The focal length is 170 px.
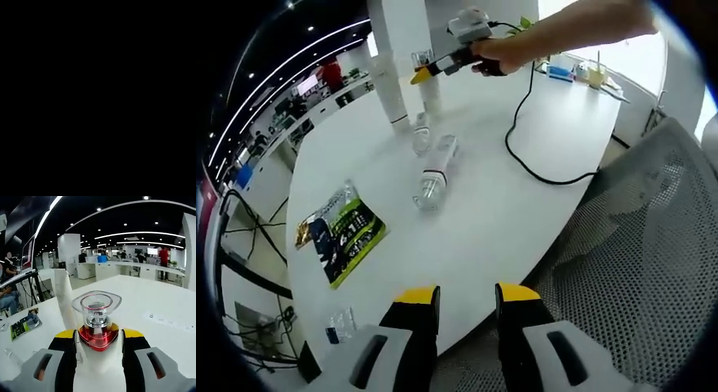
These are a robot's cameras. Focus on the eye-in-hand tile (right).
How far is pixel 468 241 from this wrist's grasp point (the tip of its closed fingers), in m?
0.056

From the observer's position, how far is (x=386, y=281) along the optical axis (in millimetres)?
159

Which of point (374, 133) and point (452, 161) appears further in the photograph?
point (374, 133)

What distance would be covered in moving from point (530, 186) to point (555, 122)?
0.721ft

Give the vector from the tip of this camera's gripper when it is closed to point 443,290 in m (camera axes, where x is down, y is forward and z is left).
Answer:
(0.029, 0.026, 0.018)

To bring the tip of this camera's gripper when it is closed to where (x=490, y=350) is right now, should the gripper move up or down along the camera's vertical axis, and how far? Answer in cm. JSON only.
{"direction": "down", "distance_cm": 7.6}

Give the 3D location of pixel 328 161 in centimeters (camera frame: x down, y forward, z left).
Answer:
(-11.3, 32.5, 35.0)

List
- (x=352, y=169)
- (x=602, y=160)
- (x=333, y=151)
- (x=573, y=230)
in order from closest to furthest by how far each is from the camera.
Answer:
(x=573, y=230) → (x=602, y=160) → (x=352, y=169) → (x=333, y=151)

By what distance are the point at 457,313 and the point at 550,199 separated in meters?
0.167

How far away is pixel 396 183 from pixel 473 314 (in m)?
0.200

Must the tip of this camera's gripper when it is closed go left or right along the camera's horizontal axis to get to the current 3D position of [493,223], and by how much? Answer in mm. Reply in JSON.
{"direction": "right", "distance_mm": 33}

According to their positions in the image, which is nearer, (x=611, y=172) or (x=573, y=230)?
(x=573, y=230)

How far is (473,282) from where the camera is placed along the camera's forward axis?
0.153 m

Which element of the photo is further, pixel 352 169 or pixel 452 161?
pixel 352 169

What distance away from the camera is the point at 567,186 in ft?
0.674

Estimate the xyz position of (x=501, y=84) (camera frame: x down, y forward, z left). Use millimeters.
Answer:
(-429, 486, -128)

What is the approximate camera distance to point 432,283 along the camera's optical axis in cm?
15.5

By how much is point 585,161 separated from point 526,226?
170 millimetres

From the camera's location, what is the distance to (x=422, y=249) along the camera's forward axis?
0.177m

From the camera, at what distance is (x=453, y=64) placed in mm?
228

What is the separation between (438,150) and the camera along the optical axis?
22.8 cm

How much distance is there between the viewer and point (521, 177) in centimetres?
22.0

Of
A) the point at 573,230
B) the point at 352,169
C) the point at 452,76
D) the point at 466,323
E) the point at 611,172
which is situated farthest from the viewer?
the point at 452,76

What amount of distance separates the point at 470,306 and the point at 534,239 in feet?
0.308

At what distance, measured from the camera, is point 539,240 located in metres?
0.168

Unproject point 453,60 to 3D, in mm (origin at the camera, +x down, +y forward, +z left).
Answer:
(-258, 224, 21)

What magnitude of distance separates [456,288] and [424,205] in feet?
0.322
